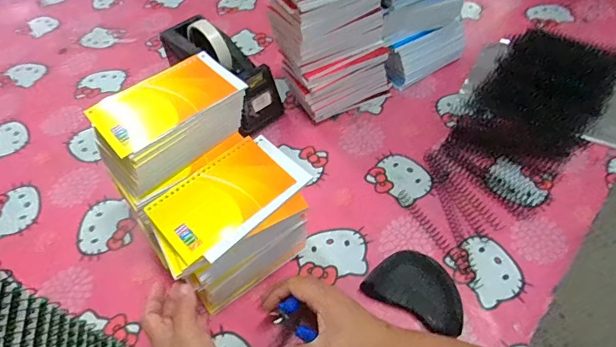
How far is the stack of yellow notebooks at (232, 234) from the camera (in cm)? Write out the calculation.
Endpoints: (172, 277), (302, 167)
Physical size ≈ 18.1 cm
Size in the image = √((302 − 172)² + (277 − 167)²) = 170 px
Focal length ≈ 420 px
Depth = focal length × physical size ÷ size in the image = 420 × 18.1 ÷ 170 = 44.7 cm
